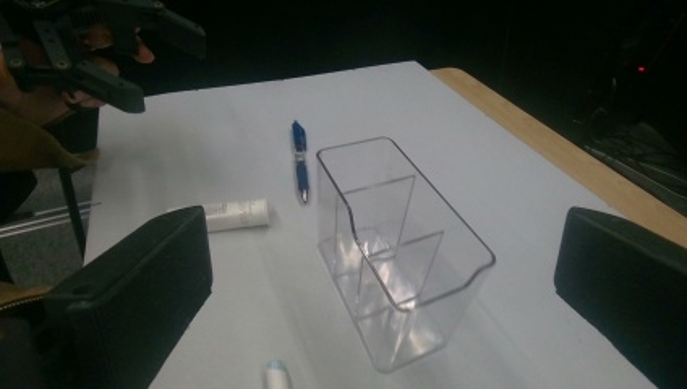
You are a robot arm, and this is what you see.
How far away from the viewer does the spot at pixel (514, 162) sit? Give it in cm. 42.9 cm
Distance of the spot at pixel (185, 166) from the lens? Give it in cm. 38.9 cm
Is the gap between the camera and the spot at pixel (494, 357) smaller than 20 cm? no
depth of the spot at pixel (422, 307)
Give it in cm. 18.5 cm
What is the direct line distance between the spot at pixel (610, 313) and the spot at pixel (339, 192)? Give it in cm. 16.5 cm
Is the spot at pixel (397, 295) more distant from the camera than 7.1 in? yes
